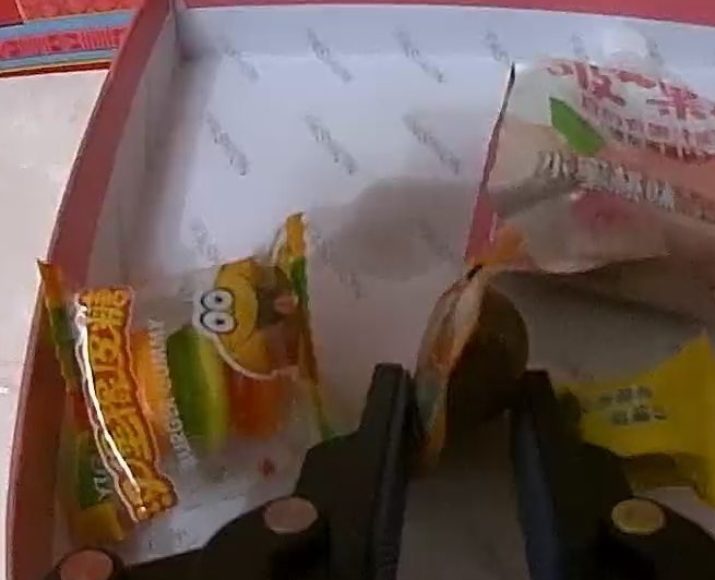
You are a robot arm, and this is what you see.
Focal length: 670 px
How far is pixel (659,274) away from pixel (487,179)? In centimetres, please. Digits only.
3.9
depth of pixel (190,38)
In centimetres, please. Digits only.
17.8
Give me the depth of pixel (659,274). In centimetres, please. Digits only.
12.1
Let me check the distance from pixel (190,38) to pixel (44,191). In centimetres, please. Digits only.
6.0
